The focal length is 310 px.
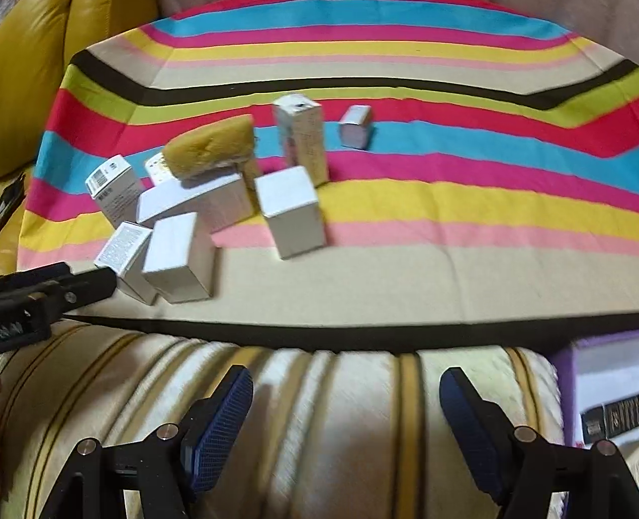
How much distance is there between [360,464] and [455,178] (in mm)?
234

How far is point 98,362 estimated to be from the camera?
14.4 cm

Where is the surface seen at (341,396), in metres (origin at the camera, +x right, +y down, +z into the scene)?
(0.009, 0.059, 0.124)

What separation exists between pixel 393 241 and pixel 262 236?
0.094 meters

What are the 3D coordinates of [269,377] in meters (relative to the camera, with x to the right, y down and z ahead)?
(-0.024, 0.054, 0.137)

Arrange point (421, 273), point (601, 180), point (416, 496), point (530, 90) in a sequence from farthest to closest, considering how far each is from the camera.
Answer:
point (530, 90) > point (601, 180) > point (421, 273) > point (416, 496)

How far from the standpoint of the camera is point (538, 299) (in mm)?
171

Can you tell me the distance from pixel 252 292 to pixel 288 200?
0.063 m

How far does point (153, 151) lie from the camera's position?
33.2 cm

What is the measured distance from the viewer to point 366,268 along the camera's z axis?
199 mm

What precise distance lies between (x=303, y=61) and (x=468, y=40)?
11.72 inches

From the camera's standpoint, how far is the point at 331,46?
0.443 meters

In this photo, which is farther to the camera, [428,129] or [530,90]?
[530,90]

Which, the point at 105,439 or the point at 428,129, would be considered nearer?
the point at 105,439

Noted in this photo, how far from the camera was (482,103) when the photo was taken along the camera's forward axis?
33.9 centimetres

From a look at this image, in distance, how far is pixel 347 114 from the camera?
10.57 inches

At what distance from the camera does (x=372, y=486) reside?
0.285 ft
